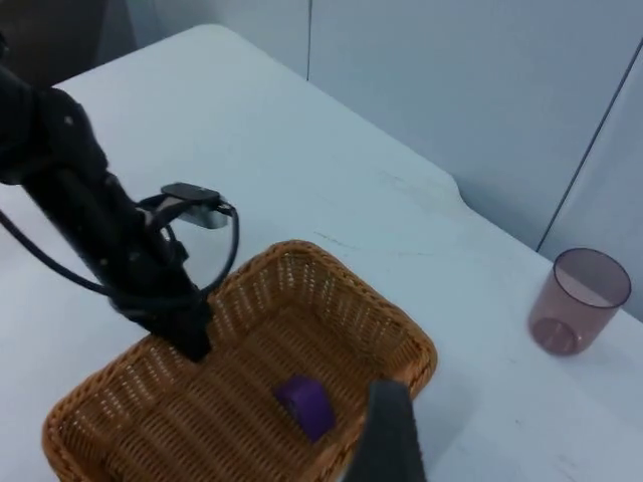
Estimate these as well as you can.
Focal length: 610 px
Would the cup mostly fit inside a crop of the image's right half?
yes
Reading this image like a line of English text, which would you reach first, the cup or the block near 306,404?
the block
